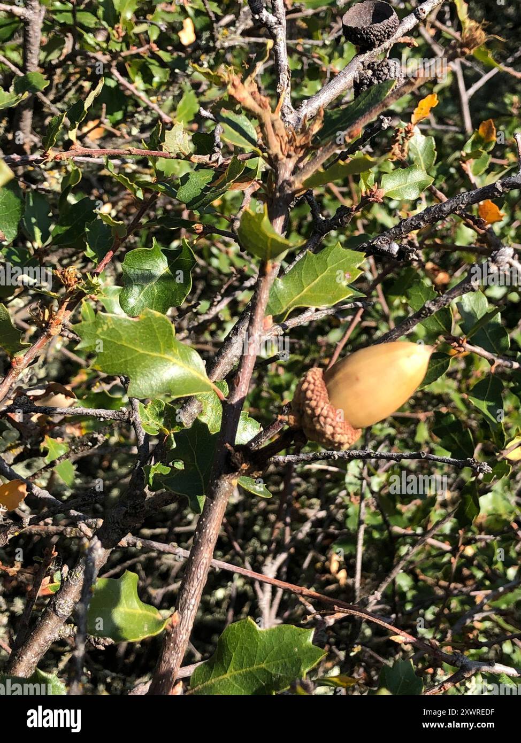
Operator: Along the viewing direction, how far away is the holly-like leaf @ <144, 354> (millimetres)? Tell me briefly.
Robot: About 196mm from the camera.
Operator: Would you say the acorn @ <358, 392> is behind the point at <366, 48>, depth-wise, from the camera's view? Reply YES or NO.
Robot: NO.
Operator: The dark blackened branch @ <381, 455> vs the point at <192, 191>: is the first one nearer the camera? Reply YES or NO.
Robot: YES.
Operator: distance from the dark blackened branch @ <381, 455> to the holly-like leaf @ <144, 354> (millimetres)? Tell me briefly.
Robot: 51mm
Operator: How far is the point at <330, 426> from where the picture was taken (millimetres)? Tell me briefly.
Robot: Its depth is about 190mm.
